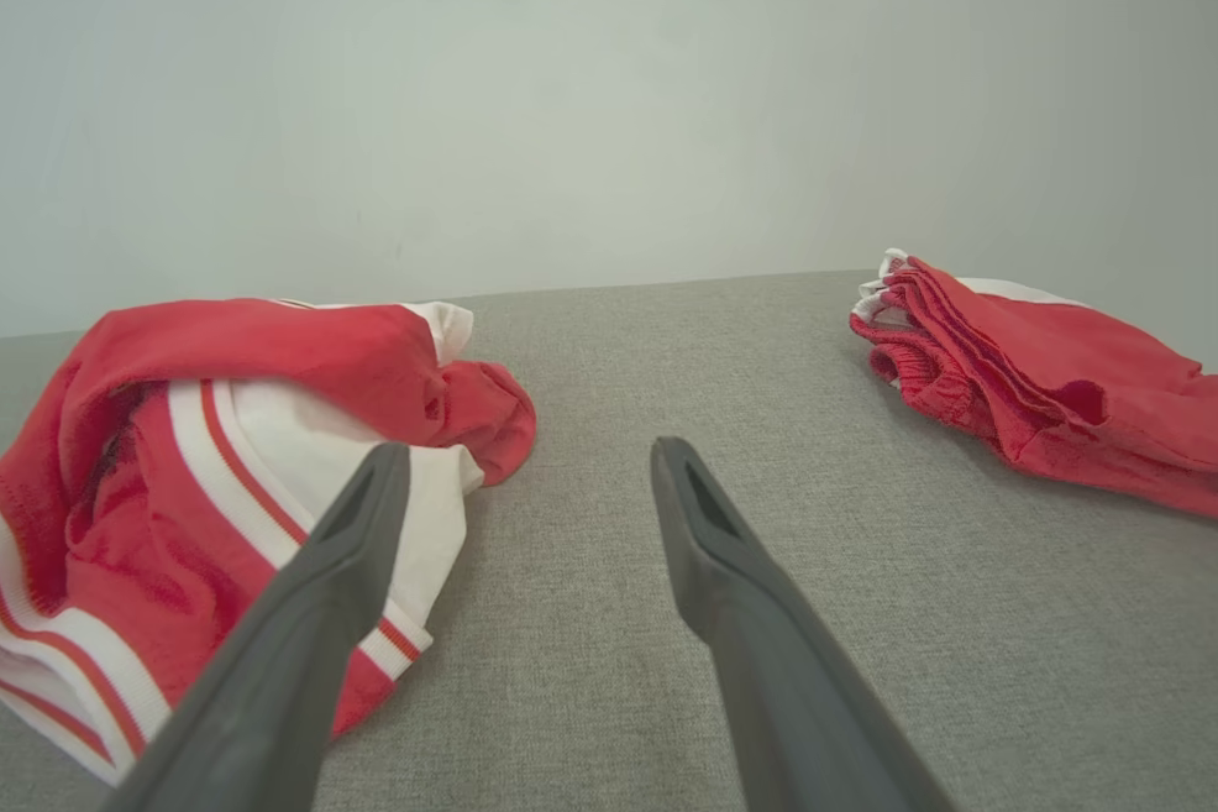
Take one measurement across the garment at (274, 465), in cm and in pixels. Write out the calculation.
True span ≈ 16.1 cm
Opposite edges: (61, 747), (396, 306)
Span in pixels = sqrt((396 - 61)^2 + (747 - 306)^2) = 554 px
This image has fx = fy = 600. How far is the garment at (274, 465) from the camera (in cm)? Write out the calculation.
Distance = focal length * true span / span in pixels = 600 * 16.1 / 554 = 17.4 cm
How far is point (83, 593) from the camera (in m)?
0.173
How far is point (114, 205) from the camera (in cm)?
58.8
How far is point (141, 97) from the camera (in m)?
0.540
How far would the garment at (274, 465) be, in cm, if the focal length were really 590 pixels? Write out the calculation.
Distance = focal length * true span / span in pixels = 590 * 16.1 / 554 = 17.1 cm
